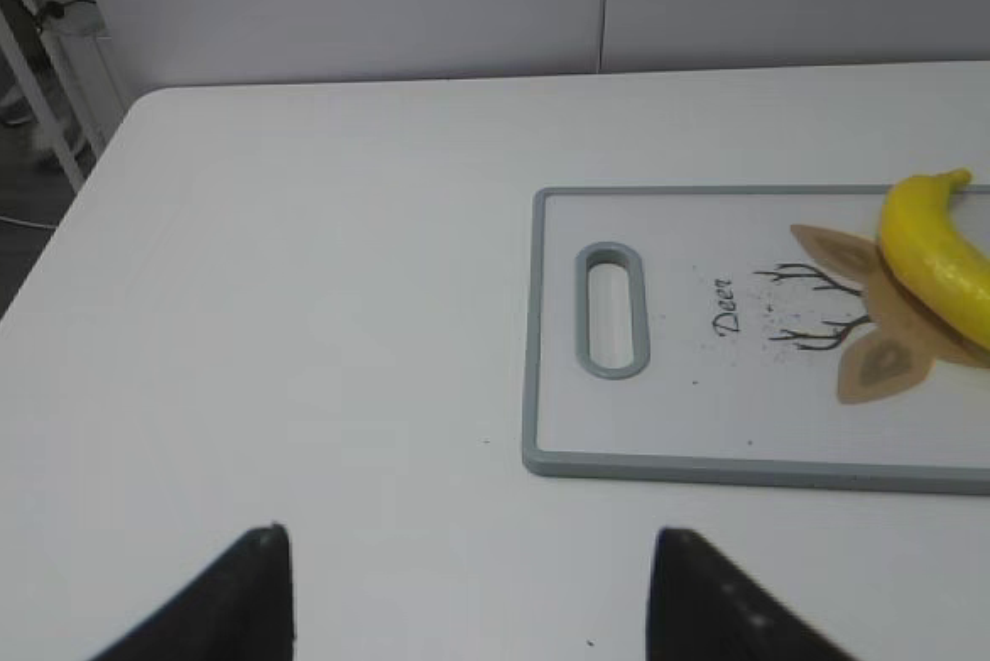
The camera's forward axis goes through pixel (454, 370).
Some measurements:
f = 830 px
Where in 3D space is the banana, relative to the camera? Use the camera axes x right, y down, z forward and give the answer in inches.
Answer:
(10.1, -2.2, 17.5)
